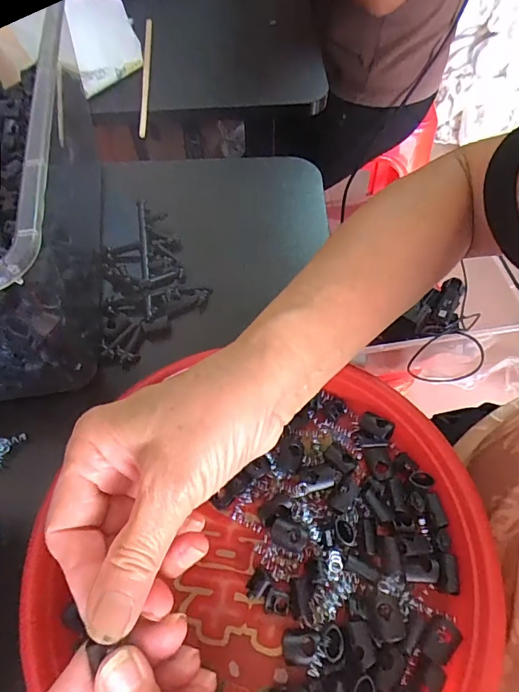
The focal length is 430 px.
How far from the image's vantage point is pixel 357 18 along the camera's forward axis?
2.063 feet

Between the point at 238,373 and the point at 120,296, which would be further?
the point at 120,296

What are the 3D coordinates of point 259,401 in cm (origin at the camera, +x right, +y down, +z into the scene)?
(0.0, 2.3, 18.1)

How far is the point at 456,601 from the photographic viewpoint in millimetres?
230

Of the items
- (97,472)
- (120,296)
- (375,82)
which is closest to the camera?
(97,472)

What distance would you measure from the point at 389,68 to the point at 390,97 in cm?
5.6

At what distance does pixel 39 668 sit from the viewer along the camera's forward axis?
204mm

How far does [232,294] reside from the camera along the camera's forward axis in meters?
0.463

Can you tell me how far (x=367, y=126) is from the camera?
778mm

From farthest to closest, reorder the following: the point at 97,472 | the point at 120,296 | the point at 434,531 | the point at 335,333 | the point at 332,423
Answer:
the point at 120,296 → the point at 332,423 → the point at 434,531 → the point at 335,333 → the point at 97,472

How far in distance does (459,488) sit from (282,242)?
26.6 centimetres

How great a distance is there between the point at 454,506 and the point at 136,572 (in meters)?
0.177

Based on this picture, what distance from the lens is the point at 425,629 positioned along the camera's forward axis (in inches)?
8.68

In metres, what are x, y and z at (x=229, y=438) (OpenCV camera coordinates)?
(-0.012, 0.037, 0.174)

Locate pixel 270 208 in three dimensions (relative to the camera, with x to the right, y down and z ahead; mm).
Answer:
(10, -128, 401)

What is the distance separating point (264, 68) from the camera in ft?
2.524

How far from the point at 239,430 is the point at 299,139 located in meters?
0.738

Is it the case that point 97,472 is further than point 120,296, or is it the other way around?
point 120,296

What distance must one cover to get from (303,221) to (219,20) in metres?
0.473

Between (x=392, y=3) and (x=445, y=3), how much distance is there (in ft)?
0.267

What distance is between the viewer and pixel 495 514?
270mm

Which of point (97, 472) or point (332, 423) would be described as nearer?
point (97, 472)

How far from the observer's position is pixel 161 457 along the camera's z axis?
0.166 meters
